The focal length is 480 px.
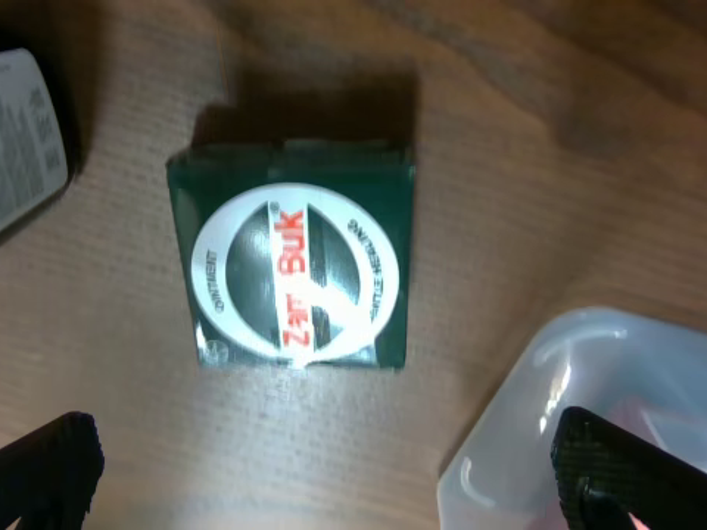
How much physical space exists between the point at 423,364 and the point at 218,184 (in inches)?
3.98

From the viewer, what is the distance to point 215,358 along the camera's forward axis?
140 mm

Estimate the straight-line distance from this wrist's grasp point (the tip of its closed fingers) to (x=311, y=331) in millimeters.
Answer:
43

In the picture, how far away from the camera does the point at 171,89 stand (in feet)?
0.413

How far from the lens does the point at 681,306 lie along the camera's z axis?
16.5 centimetres

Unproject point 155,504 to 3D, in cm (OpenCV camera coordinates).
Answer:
(-9.3, 11.3, 21.6)

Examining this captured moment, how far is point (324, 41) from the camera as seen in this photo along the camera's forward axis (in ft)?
0.399

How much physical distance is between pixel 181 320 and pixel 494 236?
108 mm

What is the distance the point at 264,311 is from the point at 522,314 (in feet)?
0.289

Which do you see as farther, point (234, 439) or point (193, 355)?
point (234, 439)

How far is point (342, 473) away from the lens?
205 mm

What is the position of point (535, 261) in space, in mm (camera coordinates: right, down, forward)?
(57, -1, 155)

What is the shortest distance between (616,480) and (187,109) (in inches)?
5.00

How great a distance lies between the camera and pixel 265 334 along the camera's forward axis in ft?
0.444

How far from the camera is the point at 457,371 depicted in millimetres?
178

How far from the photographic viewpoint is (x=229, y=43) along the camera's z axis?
121mm

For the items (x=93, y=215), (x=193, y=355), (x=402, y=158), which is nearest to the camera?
(x=402, y=158)

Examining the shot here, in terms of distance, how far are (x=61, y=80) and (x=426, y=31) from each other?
0.322 ft

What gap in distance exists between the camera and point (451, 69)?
0.126 m

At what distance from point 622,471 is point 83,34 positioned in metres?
0.151

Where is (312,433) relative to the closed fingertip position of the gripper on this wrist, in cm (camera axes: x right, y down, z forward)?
(-0.8, 3.5, 9.9)

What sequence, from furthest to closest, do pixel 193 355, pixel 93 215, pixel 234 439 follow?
pixel 234 439
pixel 193 355
pixel 93 215

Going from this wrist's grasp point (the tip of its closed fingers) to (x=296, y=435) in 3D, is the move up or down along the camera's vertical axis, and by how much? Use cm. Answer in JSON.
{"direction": "down", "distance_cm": 3.6}

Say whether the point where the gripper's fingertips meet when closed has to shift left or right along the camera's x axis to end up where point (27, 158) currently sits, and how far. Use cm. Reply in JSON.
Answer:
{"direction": "left", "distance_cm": 6.9}

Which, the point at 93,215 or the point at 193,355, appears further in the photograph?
the point at 193,355

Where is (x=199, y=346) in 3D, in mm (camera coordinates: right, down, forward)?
(-45, 24, 138)

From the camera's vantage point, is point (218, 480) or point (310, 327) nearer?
point (310, 327)
